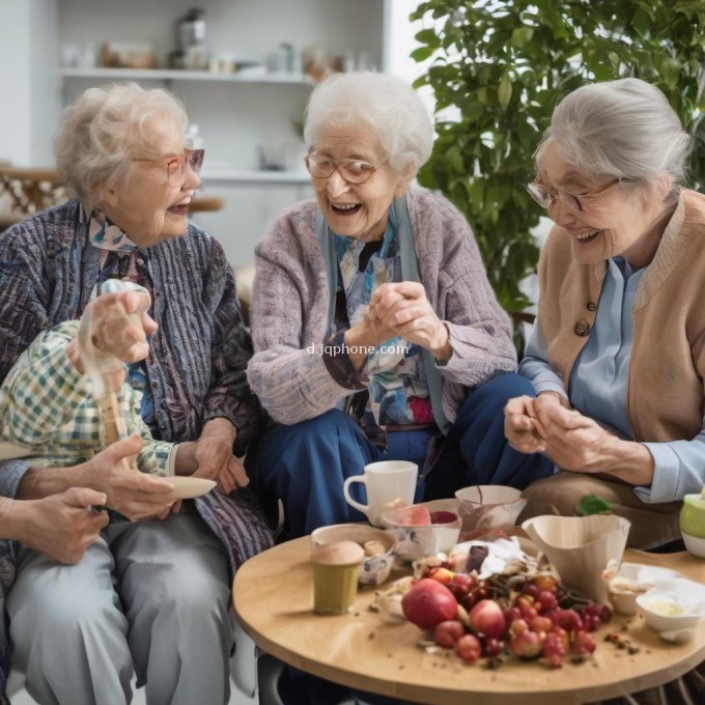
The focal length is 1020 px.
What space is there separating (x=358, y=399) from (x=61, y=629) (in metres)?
0.78

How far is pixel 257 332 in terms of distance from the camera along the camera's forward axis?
6.59 ft

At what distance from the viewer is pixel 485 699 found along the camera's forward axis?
1.20 meters

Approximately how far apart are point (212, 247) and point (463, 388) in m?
0.59

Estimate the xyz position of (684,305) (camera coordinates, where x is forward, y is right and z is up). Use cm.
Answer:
(185, 60, 9)

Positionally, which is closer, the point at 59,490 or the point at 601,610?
the point at 601,610

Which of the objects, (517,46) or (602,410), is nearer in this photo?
(602,410)

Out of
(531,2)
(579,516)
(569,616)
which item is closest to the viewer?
(569,616)

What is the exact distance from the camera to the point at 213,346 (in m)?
2.05

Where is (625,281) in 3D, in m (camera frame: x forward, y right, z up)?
(1.97, 0.53, 0.14)

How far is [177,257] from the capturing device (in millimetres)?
2023

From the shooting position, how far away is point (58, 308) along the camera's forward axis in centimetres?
188

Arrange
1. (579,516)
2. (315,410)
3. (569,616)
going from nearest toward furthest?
(569,616) < (579,516) < (315,410)

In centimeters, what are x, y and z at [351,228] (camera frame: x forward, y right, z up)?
(202, 0, 25)

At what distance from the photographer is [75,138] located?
1917 mm

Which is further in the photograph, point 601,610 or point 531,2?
point 531,2

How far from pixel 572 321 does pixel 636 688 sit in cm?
92

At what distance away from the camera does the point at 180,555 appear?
1.75 meters

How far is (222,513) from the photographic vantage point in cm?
183

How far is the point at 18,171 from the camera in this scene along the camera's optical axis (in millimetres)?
3508

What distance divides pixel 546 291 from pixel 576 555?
835 millimetres

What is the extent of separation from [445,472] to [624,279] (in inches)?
20.9

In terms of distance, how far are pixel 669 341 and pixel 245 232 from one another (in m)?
4.88
